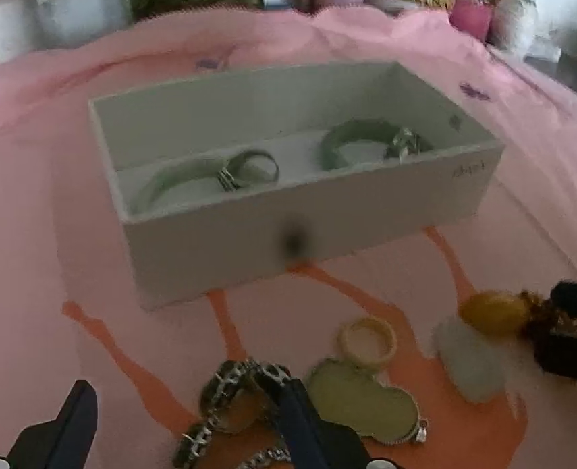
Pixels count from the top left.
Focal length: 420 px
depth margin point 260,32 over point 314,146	0.078 m
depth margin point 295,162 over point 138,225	0.103 m
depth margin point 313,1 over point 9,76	0.161 m
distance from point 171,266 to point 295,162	0.108 m
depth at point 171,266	0.139 m
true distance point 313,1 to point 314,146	0.242 m
